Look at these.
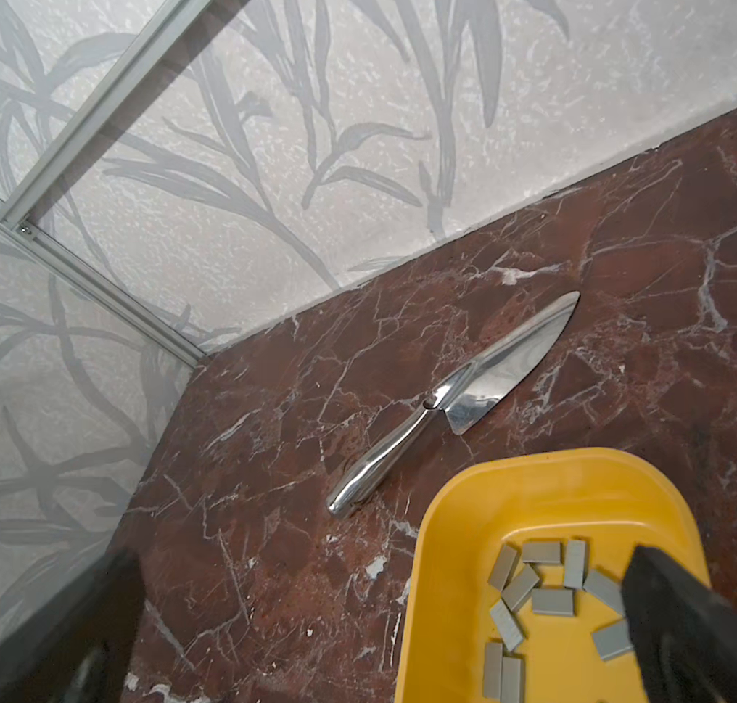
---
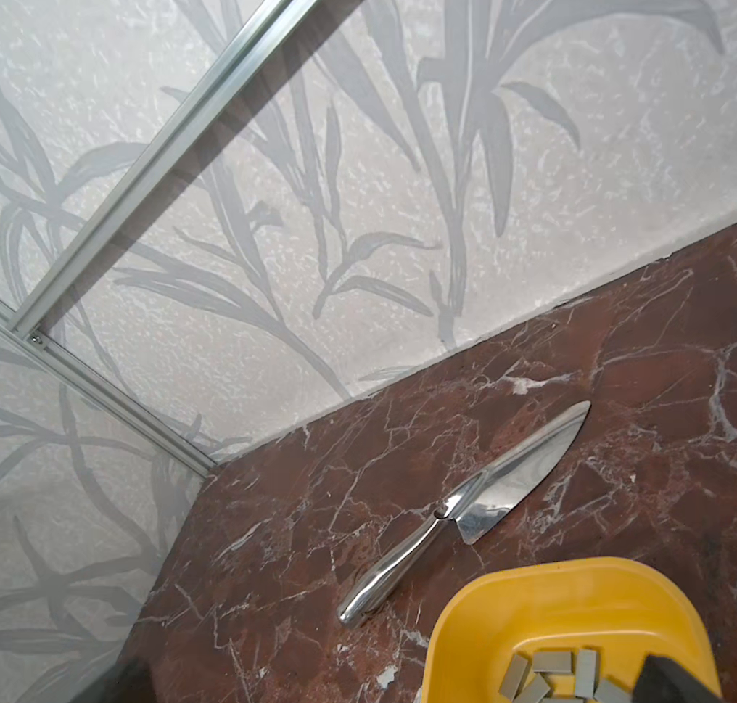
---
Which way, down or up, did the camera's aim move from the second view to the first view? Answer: Down.
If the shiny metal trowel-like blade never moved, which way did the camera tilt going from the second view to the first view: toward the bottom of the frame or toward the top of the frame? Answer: Toward the bottom of the frame.
